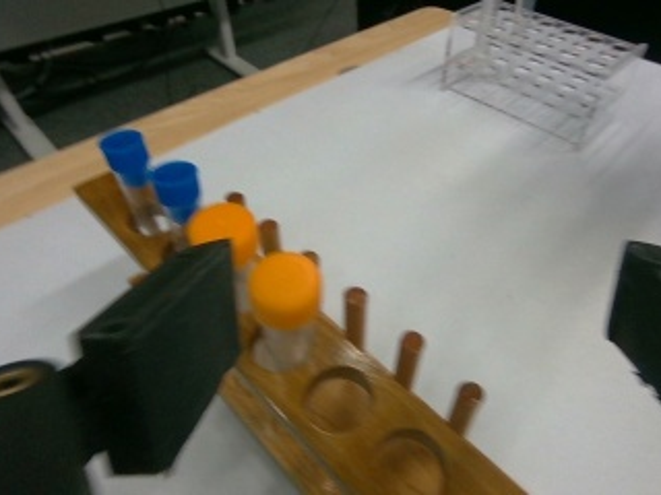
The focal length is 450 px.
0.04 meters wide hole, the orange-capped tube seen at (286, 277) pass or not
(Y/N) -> Y
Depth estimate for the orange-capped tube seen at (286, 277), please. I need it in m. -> 0.13 meters
